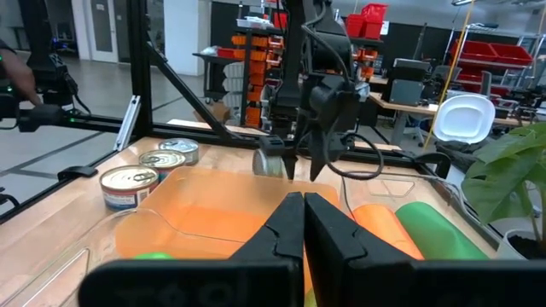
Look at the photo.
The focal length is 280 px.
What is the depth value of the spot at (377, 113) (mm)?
3451 mm

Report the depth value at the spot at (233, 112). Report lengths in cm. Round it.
248 cm

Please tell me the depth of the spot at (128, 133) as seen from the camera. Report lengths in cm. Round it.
62 cm

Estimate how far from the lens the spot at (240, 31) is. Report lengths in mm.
2175 mm

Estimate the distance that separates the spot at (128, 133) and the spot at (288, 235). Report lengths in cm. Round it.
65 cm

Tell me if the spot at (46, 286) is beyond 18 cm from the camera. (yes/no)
Yes

